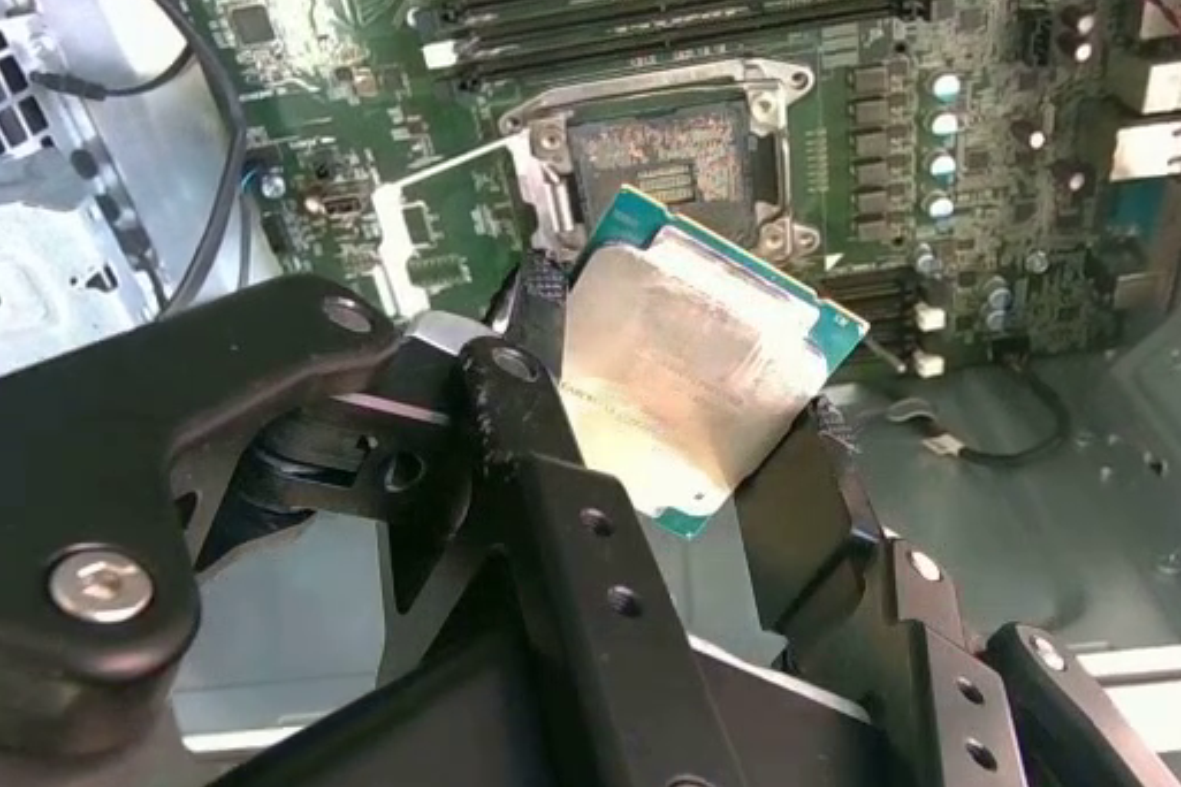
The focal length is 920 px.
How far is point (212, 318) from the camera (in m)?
0.091
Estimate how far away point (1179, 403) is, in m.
0.268
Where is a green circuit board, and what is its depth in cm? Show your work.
Pixel: (392, 24)
Opposite edges: (249, 120), (1119, 120)
Size in the image = 1119 - 249 = 870 px
Actual size ≈ 27.9 cm
Depth = focal length × actual size / size in the image = 920 × 27.9 / 870 = 29.5 cm
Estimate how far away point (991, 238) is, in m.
0.322
